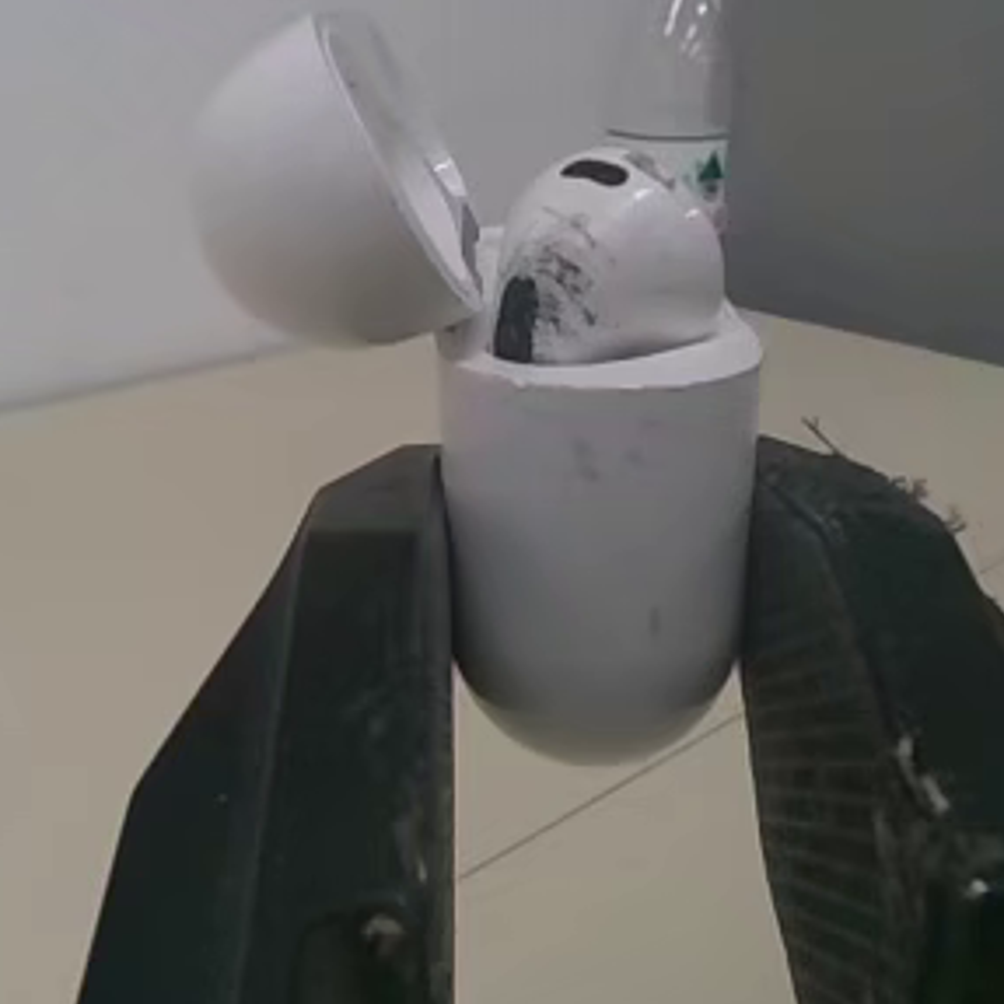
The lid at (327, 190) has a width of 1.5 centimeters.
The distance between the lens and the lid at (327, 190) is 7.7 centimeters.
